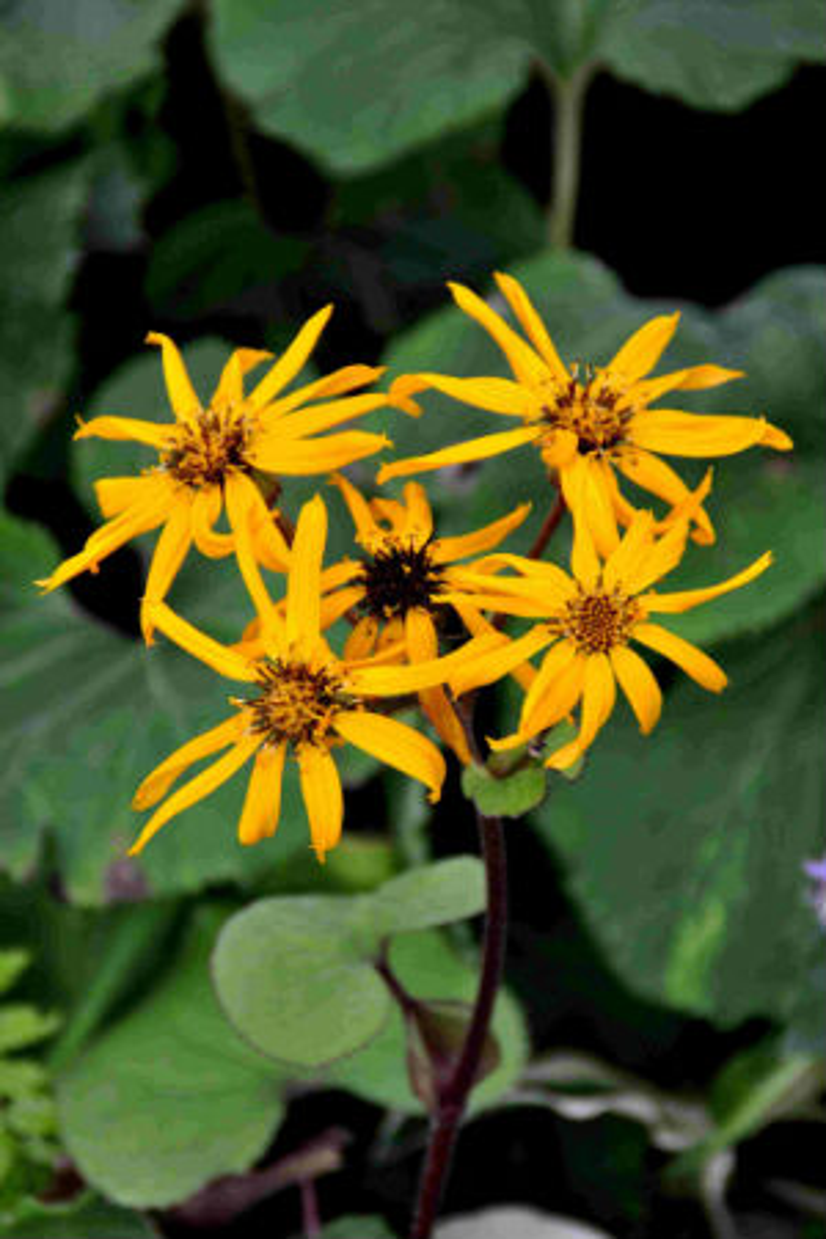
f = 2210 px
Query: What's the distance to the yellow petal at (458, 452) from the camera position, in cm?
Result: Roughly 42 cm from the viewpoint.
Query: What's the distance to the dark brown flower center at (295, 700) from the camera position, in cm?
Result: Roughly 41 cm from the viewpoint.
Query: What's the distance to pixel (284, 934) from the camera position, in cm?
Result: Roughly 48 cm from the viewpoint.
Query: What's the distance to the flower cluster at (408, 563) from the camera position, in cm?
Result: Roughly 42 cm from the viewpoint.
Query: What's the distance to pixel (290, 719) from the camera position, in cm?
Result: Roughly 41 cm from the viewpoint.
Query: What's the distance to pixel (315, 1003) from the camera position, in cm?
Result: Roughly 48 cm from the viewpoint.
